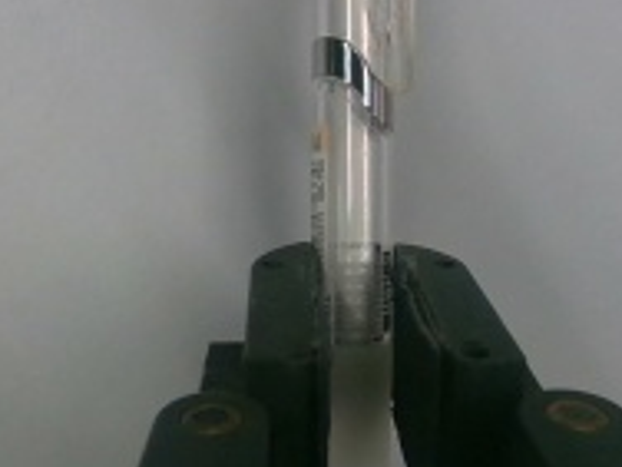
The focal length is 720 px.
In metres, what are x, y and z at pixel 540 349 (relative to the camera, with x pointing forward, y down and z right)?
(0.136, 0.022, 0.043)

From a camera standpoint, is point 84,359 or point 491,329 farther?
point 84,359

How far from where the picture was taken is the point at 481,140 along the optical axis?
0.443 ft

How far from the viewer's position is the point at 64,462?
115mm

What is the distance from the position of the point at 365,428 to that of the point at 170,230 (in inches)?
1.94

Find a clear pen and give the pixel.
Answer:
[352,84]

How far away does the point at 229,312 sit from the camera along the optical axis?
0.402 feet

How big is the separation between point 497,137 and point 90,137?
0.073 meters

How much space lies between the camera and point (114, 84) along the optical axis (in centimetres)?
12.0

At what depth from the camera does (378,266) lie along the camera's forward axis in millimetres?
94

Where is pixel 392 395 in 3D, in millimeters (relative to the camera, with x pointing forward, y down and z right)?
(93, 21, 10)

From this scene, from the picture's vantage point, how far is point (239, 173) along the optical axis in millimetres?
124

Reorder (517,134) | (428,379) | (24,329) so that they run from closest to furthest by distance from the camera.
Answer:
1. (428,379)
2. (24,329)
3. (517,134)

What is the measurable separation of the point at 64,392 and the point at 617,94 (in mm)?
116

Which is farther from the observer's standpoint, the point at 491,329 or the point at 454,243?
the point at 454,243

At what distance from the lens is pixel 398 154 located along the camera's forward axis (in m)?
0.131

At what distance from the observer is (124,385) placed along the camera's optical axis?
0.387 ft

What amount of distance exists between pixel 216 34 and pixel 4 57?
0.114 feet
